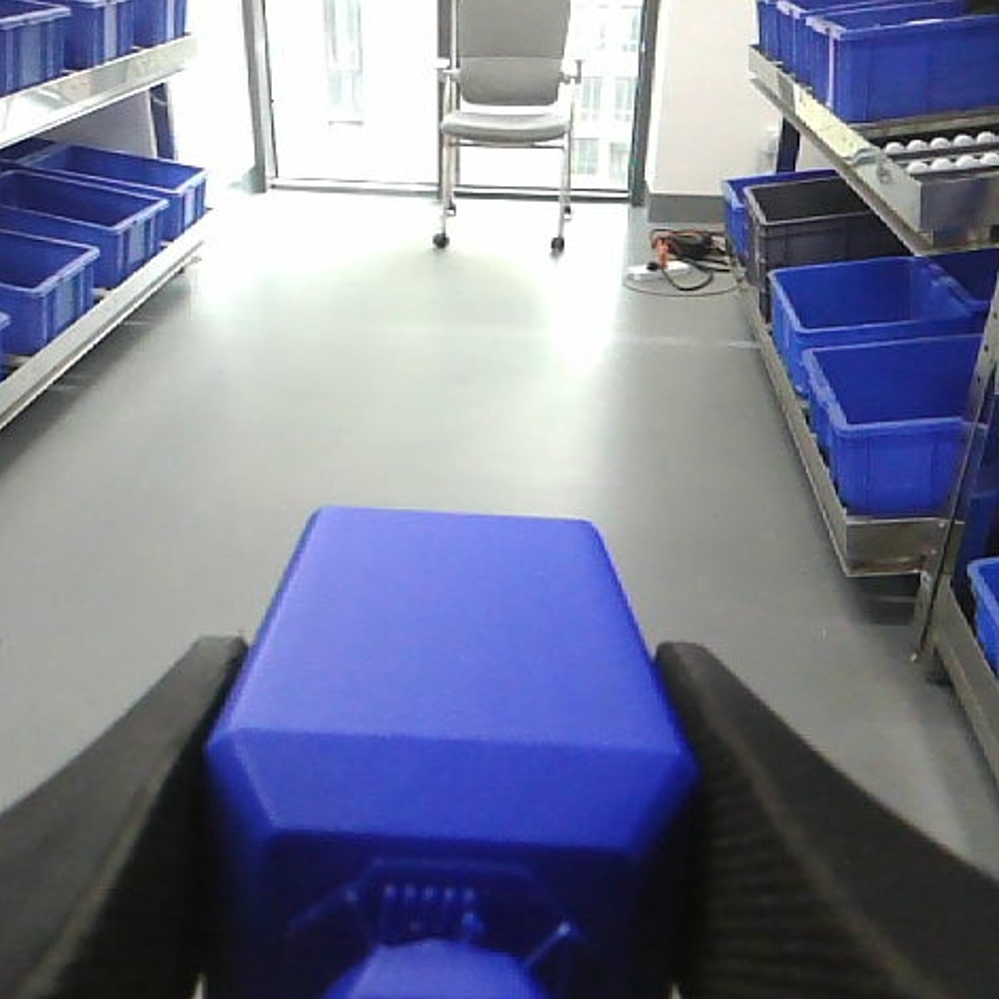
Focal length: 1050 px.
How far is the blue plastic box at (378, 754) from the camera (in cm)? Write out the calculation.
Physical size ≈ 4.3 cm
Edge pixels: (208, 754), (690, 754)
Size in pixels = 690 - 208 = 482 px
Distance from the camera = focal length · physical size / size in pixels = 1050 · 4.3 / 482 = 9.4 cm
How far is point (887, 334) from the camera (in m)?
2.054
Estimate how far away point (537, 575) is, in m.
0.131
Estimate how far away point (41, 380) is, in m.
2.372
